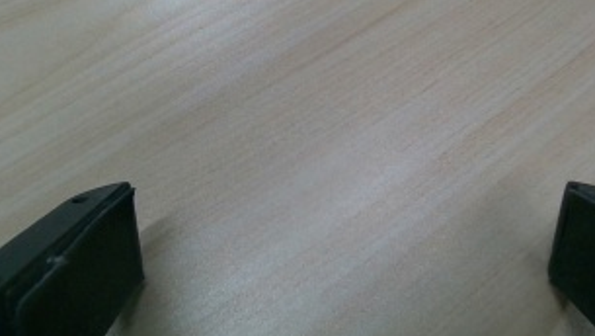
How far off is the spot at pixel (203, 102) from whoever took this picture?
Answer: 122 millimeters
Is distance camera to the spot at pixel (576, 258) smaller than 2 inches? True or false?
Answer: false
